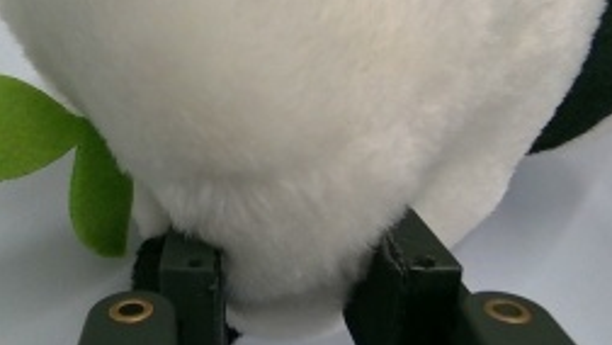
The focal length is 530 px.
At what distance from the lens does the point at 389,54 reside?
7.6 cm

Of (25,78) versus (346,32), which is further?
(25,78)

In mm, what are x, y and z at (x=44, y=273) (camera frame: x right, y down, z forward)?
(-66, 25, 125)

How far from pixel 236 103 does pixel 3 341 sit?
0.291 ft

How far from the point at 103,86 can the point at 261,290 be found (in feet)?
0.136

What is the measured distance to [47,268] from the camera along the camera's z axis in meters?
0.126

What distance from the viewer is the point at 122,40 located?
0.257ft

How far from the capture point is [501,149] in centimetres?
10.2

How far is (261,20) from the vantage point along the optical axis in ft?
0.270

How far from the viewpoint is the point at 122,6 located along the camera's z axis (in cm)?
7.9

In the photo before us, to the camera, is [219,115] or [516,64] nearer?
[219,115]

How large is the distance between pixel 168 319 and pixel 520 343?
0.143 feet

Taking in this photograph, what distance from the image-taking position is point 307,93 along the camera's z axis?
0.072 meters

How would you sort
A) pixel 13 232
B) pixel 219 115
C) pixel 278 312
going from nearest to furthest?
1. pixel 219 115
2. pixel 278 312
3. pixel 13 232

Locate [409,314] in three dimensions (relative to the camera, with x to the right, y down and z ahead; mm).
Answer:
(14, 20, 76)

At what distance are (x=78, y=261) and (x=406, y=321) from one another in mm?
92

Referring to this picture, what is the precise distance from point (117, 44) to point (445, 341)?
0.065 meters

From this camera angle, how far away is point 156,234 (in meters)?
0.093

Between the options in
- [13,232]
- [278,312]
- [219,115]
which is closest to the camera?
[219,115]

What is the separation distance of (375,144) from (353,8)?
0.94 inches

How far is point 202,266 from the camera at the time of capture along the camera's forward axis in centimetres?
7.6

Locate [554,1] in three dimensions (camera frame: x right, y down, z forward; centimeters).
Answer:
(4.3, -3.0, 10.0)

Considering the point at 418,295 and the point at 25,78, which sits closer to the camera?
the point at 418,295
